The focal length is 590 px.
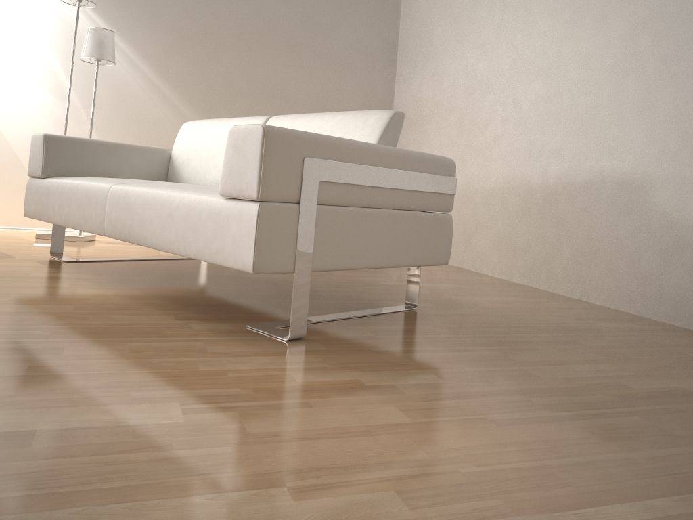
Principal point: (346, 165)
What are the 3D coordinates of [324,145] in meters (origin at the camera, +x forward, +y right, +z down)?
(1.69, -0.06, -0.06)

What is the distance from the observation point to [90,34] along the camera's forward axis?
3610 mm

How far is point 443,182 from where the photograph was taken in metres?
2.10

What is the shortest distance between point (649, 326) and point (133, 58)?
144 inches

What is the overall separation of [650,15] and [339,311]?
187 centimetres

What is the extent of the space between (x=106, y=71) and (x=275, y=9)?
1363mm

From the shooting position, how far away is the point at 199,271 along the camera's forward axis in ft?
9.00

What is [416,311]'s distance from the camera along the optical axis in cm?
219

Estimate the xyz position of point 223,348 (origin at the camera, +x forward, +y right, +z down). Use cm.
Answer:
(149, -31, 46)

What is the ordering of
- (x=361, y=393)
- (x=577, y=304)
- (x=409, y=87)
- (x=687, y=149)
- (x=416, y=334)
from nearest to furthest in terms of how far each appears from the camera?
1. (x=361, y=393)
2. (x=416, y=334)
3. (x=687, y=149)
4. (x=577, y=304)
5. (x=409, y=87)

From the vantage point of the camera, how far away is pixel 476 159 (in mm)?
3781

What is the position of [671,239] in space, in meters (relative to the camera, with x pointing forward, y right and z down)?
(2.40, 1.31, 0.30)

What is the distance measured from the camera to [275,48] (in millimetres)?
4678

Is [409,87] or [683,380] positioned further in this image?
[409,87]

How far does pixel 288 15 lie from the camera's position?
4722 mm

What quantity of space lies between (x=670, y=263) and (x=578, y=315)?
426 mm

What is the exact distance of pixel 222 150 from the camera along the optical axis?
276cm

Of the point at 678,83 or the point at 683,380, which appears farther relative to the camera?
the point at 678,83

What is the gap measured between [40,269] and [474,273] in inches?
92.1

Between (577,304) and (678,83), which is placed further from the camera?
(577,304)

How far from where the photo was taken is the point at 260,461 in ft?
2.92

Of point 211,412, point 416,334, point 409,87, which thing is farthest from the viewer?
point 409,87

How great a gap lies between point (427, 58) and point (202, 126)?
84.5 inches
